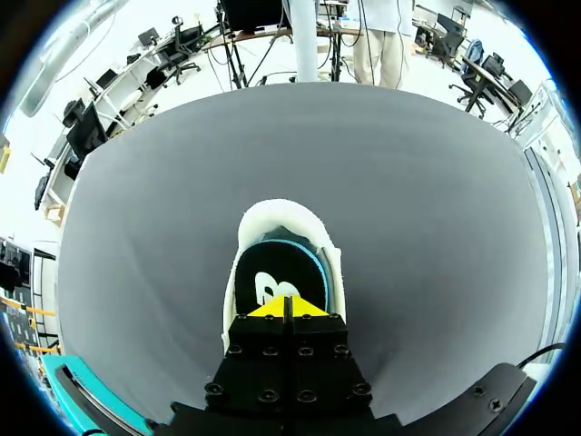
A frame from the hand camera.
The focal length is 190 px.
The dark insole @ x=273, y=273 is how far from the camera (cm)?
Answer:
10.8
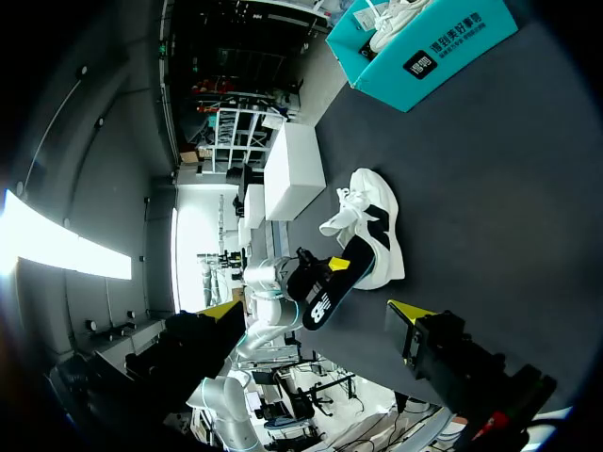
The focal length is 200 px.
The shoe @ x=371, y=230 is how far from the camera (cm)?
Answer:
40.0
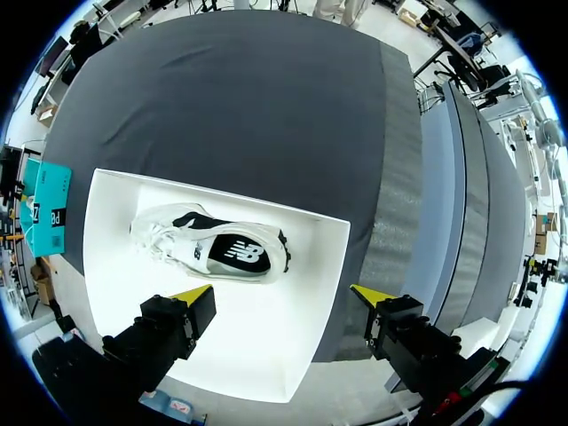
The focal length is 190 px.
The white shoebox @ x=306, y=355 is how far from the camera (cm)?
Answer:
20.4
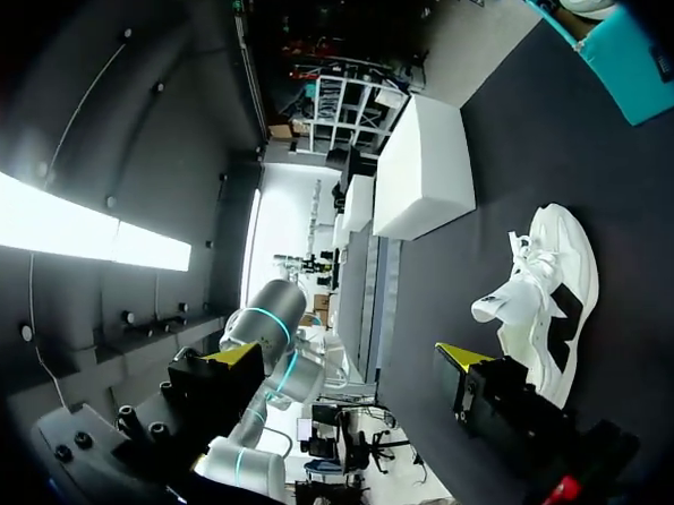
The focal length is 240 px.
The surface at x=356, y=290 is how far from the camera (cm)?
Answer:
176.3
